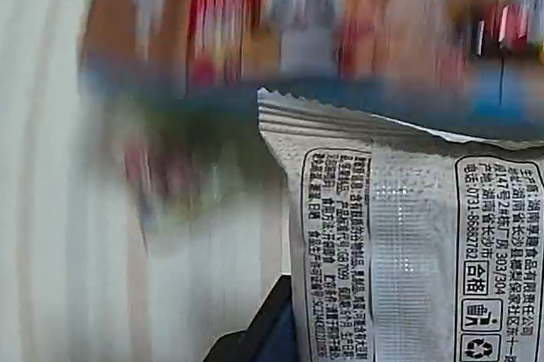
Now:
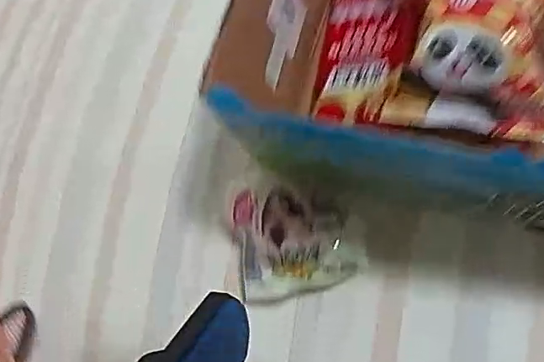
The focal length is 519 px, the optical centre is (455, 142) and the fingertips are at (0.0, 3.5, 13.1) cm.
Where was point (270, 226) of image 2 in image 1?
[156, 170]
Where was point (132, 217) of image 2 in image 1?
[41, 185]
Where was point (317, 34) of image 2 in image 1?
out of view
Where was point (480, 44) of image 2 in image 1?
out of view
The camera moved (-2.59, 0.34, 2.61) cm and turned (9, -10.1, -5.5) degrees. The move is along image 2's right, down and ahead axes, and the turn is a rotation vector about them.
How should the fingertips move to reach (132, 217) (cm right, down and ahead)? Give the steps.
In image 1: (41, 185)
Lens distortion: too large to triangulate
Estimated depth ≈ 23.7 cm
Right of the camera ≈ -17.3 cm
Down from the camera ≈ 4.0 cm
Offset = (right, down, depth) - fingertips = (-17.3, 4.0, 23.7) - (0.0, 3.5, 13.1) = (-17.3, 0.5, 10.6) cm
Between the fingers? no
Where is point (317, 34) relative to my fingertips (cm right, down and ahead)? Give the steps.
In image 1: out of view, so can't triangulate
Estimated depth ≈ 26.0 cm
Right of the camera ≈ -7.2 cm
Down from the camera ≈ -5.6 cm
Offset = (right, down, depth) - fingertips = (-7.2, -5.6, 26.0) - (0.0, 3.5, 13.1) = (-7.2, -9.1, 12.9) cm
Between the fingers? no
